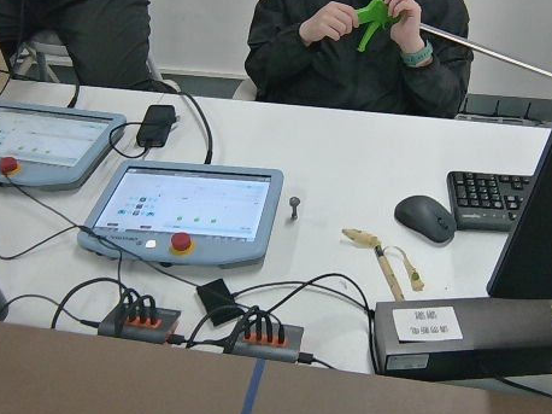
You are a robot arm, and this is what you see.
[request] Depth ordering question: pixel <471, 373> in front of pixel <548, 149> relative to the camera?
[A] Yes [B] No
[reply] B
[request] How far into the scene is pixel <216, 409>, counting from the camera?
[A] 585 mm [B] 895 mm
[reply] A
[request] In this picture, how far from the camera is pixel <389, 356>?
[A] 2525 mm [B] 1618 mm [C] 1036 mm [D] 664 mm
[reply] D
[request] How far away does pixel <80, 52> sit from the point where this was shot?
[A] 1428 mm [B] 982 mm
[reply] A
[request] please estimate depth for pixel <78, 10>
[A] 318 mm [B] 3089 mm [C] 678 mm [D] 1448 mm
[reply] D
